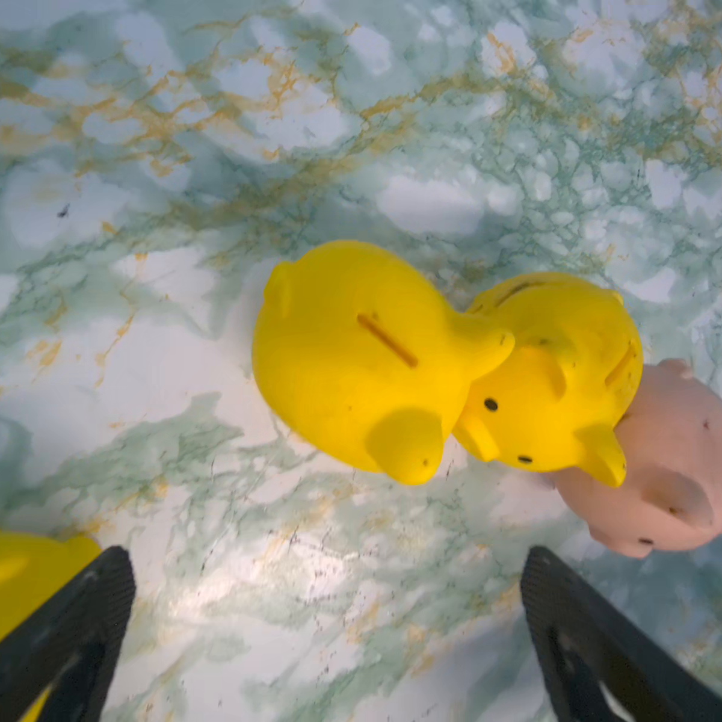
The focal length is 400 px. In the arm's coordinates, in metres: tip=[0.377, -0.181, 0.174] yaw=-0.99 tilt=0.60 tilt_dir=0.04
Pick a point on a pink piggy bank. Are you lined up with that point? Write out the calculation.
Pink piggy bank: at (686, 475)
Spot straight below the gripper: (231, 439)
Offset right in the image ≈ 0.243 m
Offset up in the image ≈ -0.017 m
Image right, in the arm's axes = (cos(yaw), sin(yaw)) = (cos(-0.99), sin(-0.99)) = (0.549, -0.836)
Image up, in the arm's axes = (-sin(yaw), cos(yaw)) = (0.836, 0.549)
Move = offset right · image right + offset up · image up = 0.243 · (0.549, -0.836) + (-0.017) · (0.836, 0.549) = (0.119, -0.212) m
Target = tip + move = (0.377, -0.181) + (0.119, -0.212) = (0.496, -0.393) m
Length of the move = √(0.119² + (-0.212)²) = 0.243 m
Lined up (within 0.02 m)? 0.243 ≥ 0.02, so no
